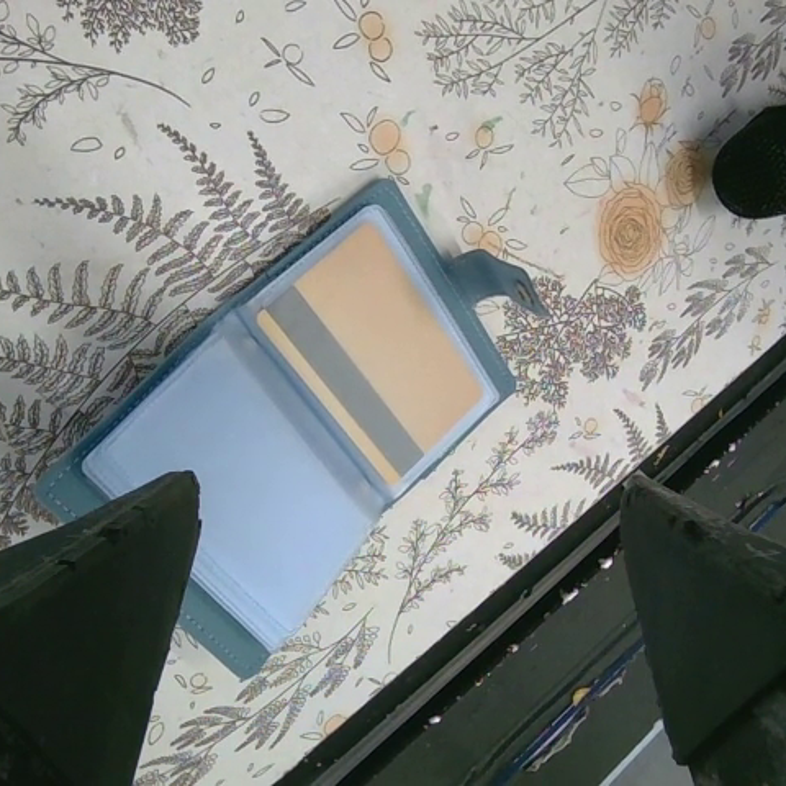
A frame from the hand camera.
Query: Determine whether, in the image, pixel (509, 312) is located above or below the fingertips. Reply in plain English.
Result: In the image, pixel (509, 312) is above the fingertips.
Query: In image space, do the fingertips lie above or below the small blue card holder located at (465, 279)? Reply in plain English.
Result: The fingertips appear below the small blue card holder located at (465, 279) in the image.
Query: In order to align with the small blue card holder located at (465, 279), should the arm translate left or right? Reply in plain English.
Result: The answer is right.
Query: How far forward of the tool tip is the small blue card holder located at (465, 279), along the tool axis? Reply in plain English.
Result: I'd say 128 mm.
